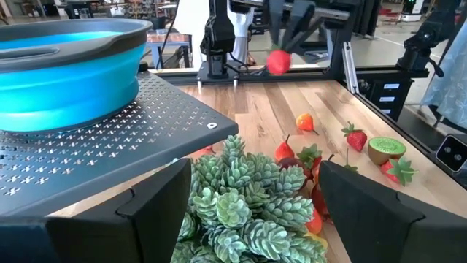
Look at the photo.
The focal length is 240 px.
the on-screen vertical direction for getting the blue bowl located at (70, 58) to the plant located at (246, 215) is down
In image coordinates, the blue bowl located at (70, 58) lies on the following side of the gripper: left.
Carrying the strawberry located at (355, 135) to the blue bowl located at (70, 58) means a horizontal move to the left in the frame.
